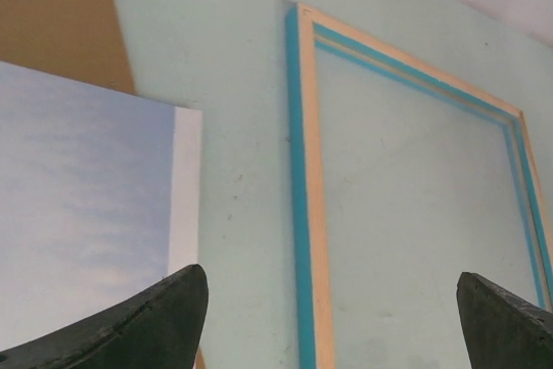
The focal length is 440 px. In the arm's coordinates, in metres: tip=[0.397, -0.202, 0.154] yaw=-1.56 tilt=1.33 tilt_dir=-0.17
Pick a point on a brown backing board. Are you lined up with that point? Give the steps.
Brown backing board: at (44, 29)
Where the gripper would land if lowered straight down: (190, 340)
Error right in the image ≈ -0.110 m
Error up in the image ≈ 0.172 m
Image right, in the arm's axes = (cos(yaw), sin(yaw)) = (cos(-1.56), sin(-1.56)) = (0.011, -1.000)
Image up, in the arm's axes = (-sin(yaw), cos(yaw)) = (1.000, 0.011)
Move = error right × image right + error up × image up = -0.110 × (0.011, -1.000) + 0.172 × (1.000, 0.011) = (0.171, 0.112) m
Target = tip + move = (0.397, -0.202) + (0.171, 0.112) = (0.568, -0.090) m
Length of the move = √(0.171² + 0.112²) = 0.204 m
Lined up (within 0.02 m)? 0.204 ≥ 0.02, so no
